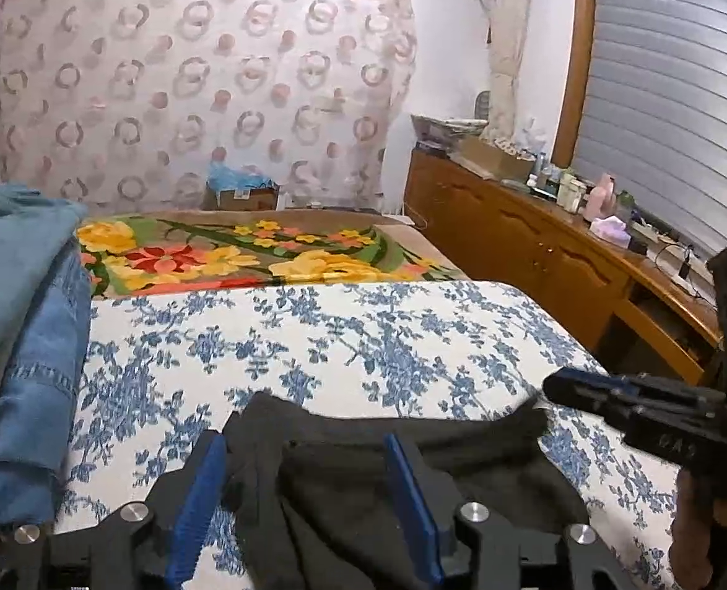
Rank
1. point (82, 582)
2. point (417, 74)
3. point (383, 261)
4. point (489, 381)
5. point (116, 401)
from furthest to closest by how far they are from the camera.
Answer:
1. point (417, 74)
2. point (383, 261)
3. point (489, 381)
4. point (116, 401)
5. point (82, 582)

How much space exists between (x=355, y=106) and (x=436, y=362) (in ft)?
6.483

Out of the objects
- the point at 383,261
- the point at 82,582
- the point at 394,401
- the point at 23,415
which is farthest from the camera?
the point at 383,261

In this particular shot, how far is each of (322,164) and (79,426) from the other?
204.1 centimetres

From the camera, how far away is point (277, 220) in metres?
1.371

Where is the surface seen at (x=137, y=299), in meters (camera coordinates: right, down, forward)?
(-0.227, -0.001, 0.341)

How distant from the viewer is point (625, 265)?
1144 mm

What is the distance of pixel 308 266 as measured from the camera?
1.094 metres

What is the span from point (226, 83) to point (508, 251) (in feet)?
5.188

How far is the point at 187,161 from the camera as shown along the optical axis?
1.766 m

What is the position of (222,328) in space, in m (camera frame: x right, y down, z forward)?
(-0.127, 0.028, 0.330)

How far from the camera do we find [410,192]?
7.702ft

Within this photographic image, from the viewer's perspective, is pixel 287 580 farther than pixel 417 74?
No

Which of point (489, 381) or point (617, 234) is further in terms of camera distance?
point (617, 234)

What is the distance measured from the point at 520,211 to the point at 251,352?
1571mm

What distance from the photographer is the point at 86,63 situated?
126.2 centimetres

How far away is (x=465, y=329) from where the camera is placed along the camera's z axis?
0.412 m

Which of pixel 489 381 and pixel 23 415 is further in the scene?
pixel 489 381

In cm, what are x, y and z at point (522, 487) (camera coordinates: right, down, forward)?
(11.7, 12.9, 23.0)

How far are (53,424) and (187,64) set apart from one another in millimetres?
1968

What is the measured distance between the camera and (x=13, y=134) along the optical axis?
122.2 cm

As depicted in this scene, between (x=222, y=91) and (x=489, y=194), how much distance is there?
1.407m

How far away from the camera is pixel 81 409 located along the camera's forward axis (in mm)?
213
